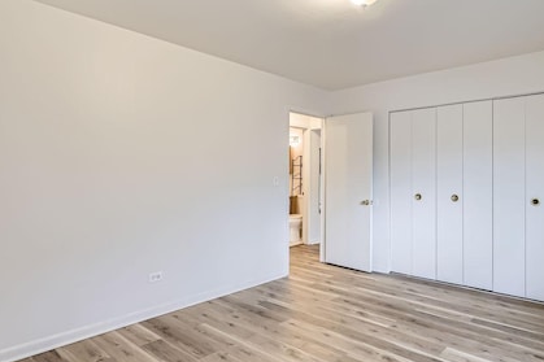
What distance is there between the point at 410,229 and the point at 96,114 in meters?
3.59

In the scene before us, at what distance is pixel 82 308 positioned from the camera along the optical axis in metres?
3.04

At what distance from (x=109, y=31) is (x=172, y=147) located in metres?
1.07

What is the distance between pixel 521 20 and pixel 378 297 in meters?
2.88

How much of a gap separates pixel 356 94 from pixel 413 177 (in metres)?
1.45

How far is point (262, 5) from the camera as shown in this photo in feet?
8.62

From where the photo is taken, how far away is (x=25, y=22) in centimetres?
280

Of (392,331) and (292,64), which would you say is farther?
(292,64)

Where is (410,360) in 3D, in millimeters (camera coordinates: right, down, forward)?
(992, 1270, 2349)

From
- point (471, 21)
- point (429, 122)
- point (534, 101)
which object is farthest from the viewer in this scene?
point (429, 122)

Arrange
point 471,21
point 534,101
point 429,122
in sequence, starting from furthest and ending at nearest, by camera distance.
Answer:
point 429,122 > point 534,101 > point 471,21

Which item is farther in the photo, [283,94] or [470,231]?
[283,94]

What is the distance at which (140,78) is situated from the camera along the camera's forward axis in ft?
11.0

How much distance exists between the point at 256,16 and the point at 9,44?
1.72 metres

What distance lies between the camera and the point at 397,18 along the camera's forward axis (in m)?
2.64

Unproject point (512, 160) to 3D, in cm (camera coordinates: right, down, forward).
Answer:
(255, -22, 337)

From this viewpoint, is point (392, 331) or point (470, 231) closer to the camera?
point (392, 331)

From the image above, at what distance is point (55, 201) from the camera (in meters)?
2.92

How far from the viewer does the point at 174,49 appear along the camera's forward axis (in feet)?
11.6

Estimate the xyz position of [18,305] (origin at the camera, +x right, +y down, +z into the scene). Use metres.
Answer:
(-1.75, 0.88, 2.77)

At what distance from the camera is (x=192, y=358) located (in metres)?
2.60

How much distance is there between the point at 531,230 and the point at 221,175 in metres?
3.30

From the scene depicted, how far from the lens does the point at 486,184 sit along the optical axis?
3567 millimetres
